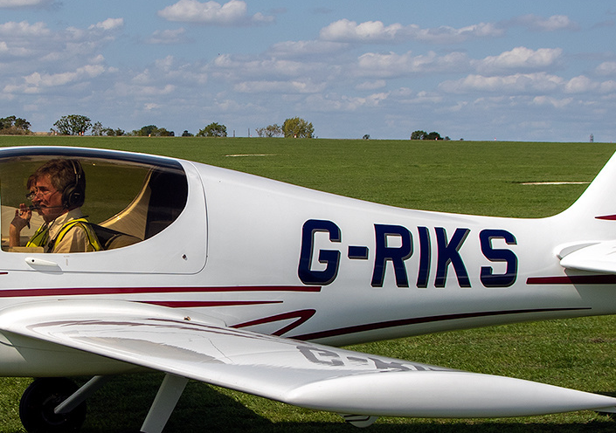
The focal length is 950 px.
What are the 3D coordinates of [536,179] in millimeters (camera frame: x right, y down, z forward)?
(9713, -1517, 42294)

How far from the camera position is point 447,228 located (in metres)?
7.12

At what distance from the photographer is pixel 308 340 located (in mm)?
6778

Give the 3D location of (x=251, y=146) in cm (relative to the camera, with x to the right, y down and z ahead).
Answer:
(-450, -546, 7539)

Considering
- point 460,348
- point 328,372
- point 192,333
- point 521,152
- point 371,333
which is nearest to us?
point 328,372

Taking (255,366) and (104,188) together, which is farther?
(104,188)

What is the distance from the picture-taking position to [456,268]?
23.1 feet

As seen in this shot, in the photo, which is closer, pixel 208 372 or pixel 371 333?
pixel 208 372

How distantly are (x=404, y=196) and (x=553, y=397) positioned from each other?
89.0ft

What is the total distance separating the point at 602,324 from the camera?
39.8 ft

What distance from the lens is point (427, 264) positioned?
6952mm

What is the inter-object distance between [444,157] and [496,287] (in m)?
57.5

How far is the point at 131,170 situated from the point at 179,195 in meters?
0.36

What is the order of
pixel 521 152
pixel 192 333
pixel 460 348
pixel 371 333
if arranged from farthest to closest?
pixel 521 152 > pixel 460 348 > pixel 371 333 > pixel 192 333

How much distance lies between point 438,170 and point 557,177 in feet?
20.2

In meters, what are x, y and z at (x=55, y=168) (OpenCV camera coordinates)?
(-1.65, -0.31, 6.17)

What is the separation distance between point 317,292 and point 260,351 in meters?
1.55

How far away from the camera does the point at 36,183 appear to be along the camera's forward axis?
610 centimetres

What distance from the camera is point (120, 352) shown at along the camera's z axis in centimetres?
512

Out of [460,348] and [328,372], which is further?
[460,348]

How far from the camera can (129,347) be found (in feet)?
17.3

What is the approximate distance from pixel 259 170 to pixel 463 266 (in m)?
39.7

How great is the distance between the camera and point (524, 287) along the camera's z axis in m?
7.33
